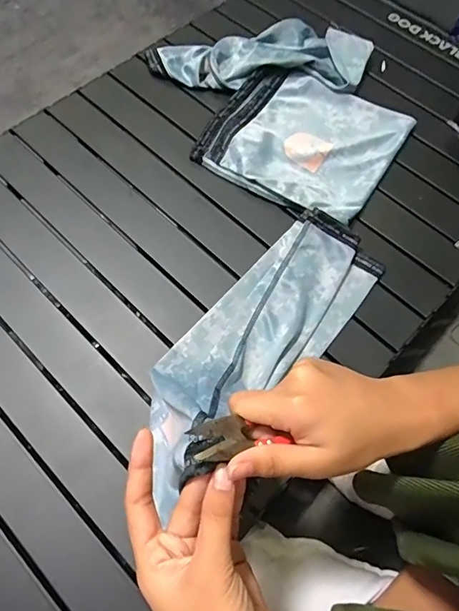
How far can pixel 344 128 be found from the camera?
25.27 inches

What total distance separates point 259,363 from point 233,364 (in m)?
0.029

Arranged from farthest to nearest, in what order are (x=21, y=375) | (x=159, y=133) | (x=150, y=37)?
(x=150, y=37)
(x=159, y=133)
(x=21, y=375)

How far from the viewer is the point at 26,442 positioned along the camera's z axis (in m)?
0.444

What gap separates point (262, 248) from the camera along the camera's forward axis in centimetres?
54.6

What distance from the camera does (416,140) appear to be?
63.2 cm

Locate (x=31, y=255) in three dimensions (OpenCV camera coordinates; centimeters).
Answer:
(-24.4, -6.1, 53.7)

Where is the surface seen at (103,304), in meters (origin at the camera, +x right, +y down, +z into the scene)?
(-0.148, -0.001, 0.511)

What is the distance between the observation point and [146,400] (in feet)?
1.528

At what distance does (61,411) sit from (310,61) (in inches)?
23.23

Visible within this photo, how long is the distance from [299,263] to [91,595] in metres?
0.397

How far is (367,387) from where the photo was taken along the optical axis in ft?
0.938

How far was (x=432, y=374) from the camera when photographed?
30.5 centimetres

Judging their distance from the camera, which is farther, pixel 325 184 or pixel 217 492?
pixel 325 184

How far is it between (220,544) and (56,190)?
0.501 metres

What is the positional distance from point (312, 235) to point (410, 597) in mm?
381

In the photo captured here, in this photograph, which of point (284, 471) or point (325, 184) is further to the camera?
point (325, 184)

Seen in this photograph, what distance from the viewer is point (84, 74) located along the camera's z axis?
1311 mm

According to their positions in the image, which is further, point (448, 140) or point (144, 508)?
point (448, 140)

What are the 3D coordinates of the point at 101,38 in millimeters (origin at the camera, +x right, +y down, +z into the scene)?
(-389, -814, 1332)

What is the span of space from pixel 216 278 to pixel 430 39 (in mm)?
565

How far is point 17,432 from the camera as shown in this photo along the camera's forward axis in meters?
0.448

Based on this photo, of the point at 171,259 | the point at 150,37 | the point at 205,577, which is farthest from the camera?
the point at 150,37
